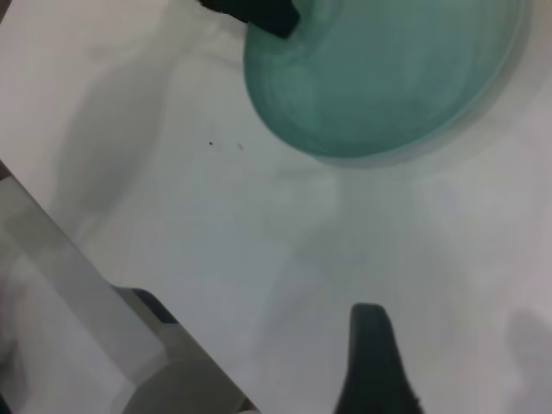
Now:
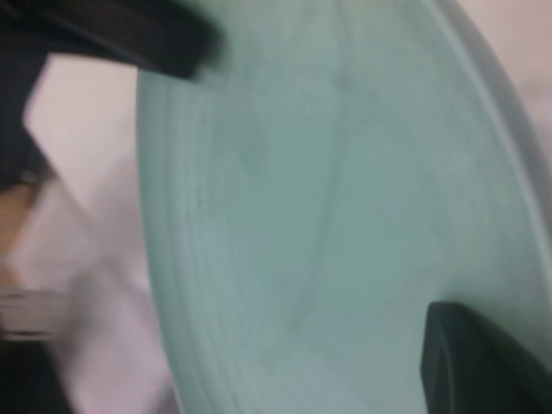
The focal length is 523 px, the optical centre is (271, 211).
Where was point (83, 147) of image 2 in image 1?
[42, 138]
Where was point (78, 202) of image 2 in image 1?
[37, 198]
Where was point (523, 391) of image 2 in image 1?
on the gripper
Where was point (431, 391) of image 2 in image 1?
on the gripper
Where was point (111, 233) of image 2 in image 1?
[80, 228]
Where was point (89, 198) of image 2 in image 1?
[51, 193]
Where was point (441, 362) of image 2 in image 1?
on the gripper
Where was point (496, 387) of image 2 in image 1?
on the gripper
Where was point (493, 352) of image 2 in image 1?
on the gripper
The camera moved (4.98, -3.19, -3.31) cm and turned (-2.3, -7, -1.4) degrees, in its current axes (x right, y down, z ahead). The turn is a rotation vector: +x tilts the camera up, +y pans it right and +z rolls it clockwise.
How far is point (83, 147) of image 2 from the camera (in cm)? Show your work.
Same point in image 1: (42, 138)
Lens distortion: small
With the camera's turn undone = (42, 138) rotated by (2.3, 7, 1.4) degrees = (115, 116)
Shift in x = 115 − 83 = 32 px
Pixels from centre = 115 − 271 = -156 px
Depth = (focal length × move right − pixels from centre × move ahead) ÷ shift = (523 × 4.98 − (-156) × (-3.31)) ÷ 32 = (2604.54 − 516.36) ÷ 32 = 2088.18 ÷ 32 = 65.3 cm
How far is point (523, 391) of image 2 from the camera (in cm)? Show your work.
Same point in image 1: it moves with the camera, so can't triangulate
Depth ≈ 8.8 cm
